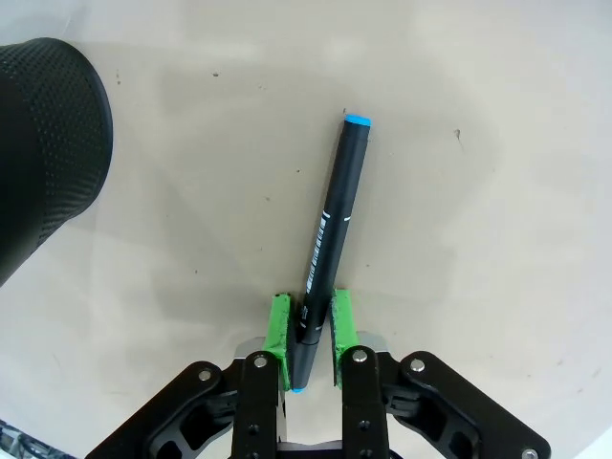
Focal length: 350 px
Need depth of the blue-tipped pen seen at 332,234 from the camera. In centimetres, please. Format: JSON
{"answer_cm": 12.8}
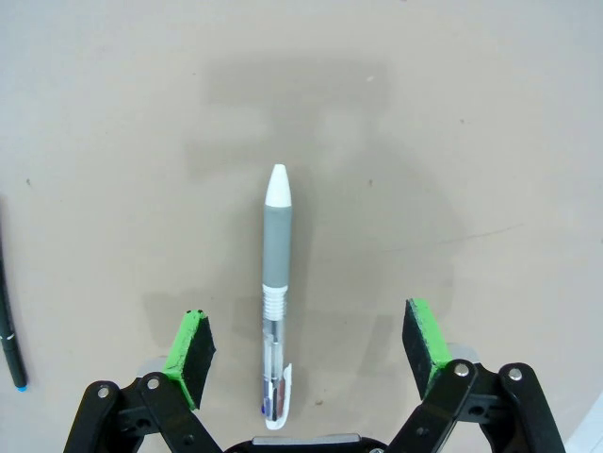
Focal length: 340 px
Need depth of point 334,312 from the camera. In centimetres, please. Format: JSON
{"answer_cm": 16.2}
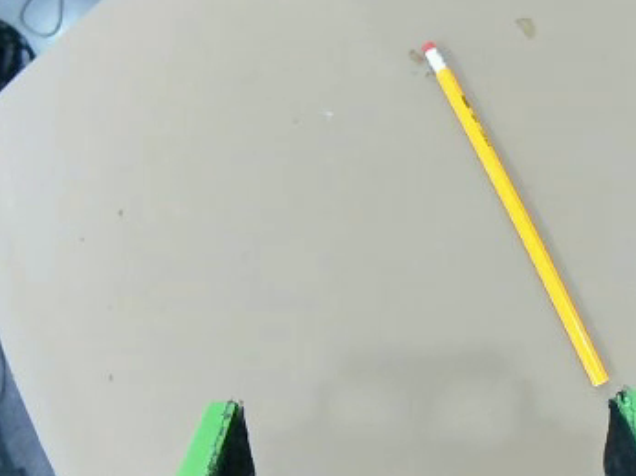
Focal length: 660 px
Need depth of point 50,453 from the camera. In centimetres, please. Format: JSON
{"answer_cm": 38.3}
